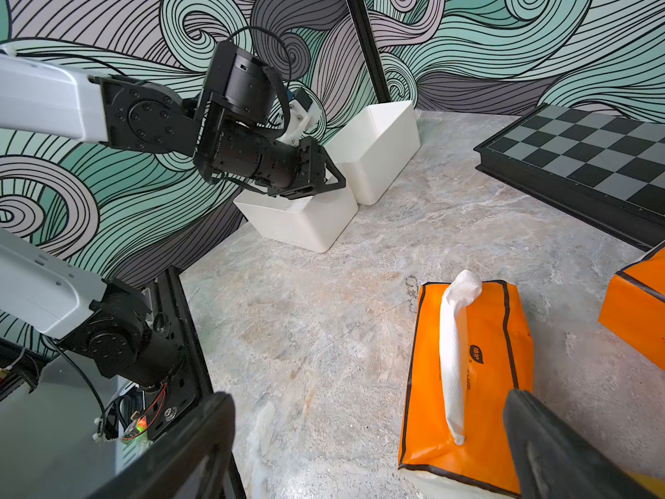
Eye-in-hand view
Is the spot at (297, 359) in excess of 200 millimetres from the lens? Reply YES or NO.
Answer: YES
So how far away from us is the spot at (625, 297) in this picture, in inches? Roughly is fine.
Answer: approx. 8 inches
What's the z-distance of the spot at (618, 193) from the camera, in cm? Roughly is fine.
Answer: approx. 27 centimetres
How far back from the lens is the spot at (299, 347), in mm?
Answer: approx. 395 millimetres
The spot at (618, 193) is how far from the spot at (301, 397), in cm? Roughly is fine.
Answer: approx. 42 centimetres
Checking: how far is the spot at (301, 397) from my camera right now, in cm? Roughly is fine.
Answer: approx. 35 centimetres
